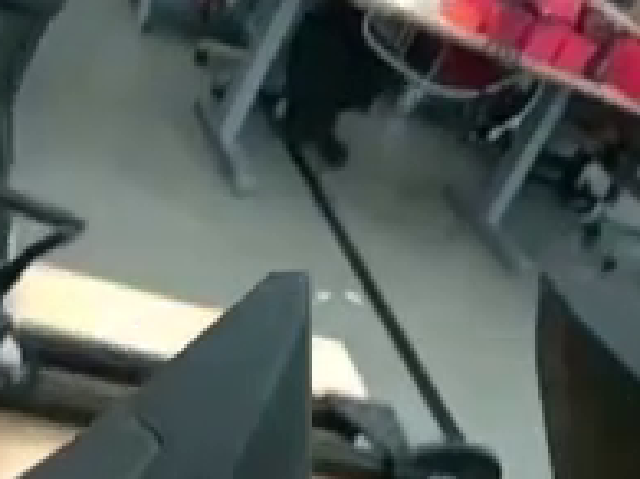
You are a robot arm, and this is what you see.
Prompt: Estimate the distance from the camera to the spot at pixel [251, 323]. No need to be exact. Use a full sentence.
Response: The camera depth at the spot at pixel [251, 323] is 0.1 m.

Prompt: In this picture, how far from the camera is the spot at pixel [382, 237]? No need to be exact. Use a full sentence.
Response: The spot at pixel [382, 237] has a depth from the camera of 3.6 m.

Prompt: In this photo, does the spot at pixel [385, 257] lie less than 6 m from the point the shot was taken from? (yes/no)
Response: Yes

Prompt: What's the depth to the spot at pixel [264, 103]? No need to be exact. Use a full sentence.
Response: Relative to the camera, the spot at pixel [264, 103] sits at a depth of 3.9 m.

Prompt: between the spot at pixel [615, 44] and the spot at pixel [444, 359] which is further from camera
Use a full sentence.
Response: Between the spot at pixel [615, 44] and the spot at pixel [444, 359], the more distant from the lens is the spot at pixel [615, 44].

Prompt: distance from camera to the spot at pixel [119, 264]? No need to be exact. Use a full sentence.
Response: Relative to the camera, the spot at pixel [119, 264] sits at a depth of 2.6 m.

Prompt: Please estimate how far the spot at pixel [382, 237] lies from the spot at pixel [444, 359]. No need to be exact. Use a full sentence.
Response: The estimated distance from the spot at pixel [444, 359] to the spot at pixel [382, 237] is 0.7 m.

